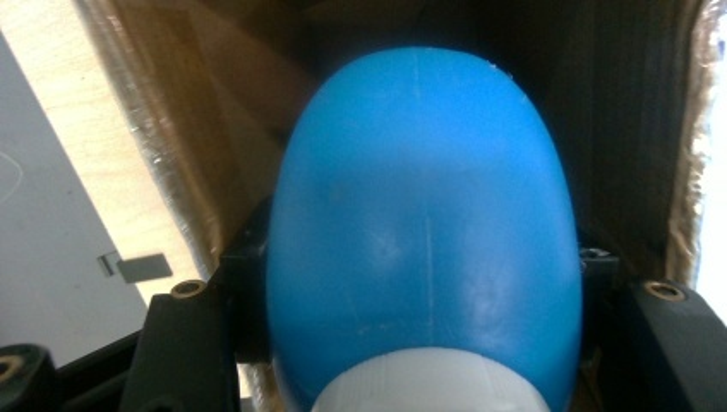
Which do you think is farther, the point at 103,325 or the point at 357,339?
the point at 103,325

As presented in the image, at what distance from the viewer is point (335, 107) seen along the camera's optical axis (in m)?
0.08

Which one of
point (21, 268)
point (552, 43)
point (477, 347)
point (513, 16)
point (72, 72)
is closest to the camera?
point (477, 347)

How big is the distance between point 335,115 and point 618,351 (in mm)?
71

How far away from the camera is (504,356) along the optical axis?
2.48 inches

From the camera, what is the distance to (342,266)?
6.8 cm

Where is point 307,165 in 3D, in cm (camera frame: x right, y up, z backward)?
(-1.1, 0.8, -7.4)

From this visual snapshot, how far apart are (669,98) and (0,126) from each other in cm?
139.1

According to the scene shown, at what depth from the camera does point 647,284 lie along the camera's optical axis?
0.229ft

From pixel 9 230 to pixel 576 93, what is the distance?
1511 millimetres

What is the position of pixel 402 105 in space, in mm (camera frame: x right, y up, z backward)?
(7, 20, -73)

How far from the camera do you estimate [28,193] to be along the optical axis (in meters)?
1.05

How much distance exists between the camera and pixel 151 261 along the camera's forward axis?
0.991ft

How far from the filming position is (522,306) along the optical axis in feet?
0.21

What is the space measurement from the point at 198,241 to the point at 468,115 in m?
0.06

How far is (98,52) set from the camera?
64mm

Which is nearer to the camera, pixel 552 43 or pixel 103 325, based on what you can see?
pixel 552 43

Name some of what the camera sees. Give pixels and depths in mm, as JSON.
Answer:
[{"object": "white cap", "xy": [429, 387], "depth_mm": 55}, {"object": "blue bottle", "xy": [420, 232], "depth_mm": 67}]
